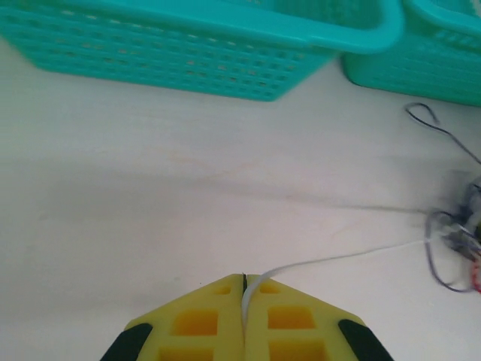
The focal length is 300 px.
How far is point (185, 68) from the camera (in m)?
0.20
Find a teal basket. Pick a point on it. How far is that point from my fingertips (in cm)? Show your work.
Where the fingertips would meet: pixel (245, 290), depth ≈ 9.4 cm
Teal basket: pixel (251, 49), depth ≈ 17.1 cm
Ahead = object depth − fingertip depth = 17.1 − 9.4 = 7.7 cm
Right of the fingertips ≈ 0.5 cm
Down from the fingertips ≈ -11.1 cm
Total distance = √(ahead² + right² + down²) = √(7.7² + 0.5² + (-11.1)²) = 13.5 cm
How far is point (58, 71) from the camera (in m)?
0.21
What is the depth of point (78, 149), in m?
0.20
